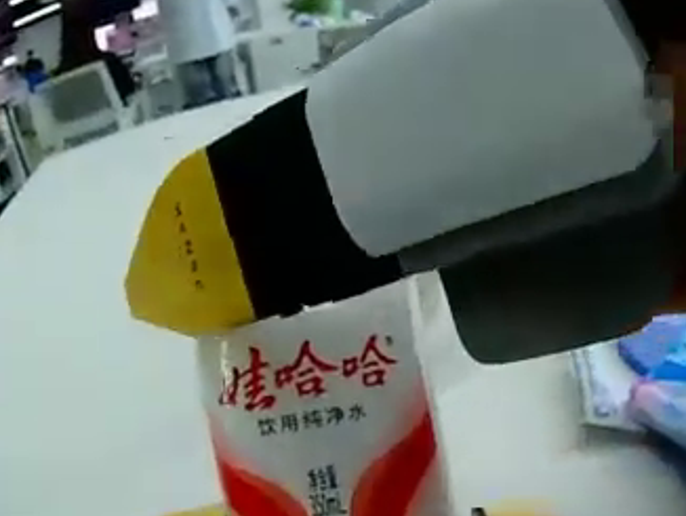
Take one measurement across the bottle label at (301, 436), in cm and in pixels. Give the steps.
Actual size ≈ 3.8 cm
Opposite edges: (215, 455), (431, 408)
Apparent size = √((431 − 215)² + (455 − 408)²) = 221 px
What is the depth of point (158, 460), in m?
0.232
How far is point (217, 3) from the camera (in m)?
2.077
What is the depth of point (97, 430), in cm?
25.0
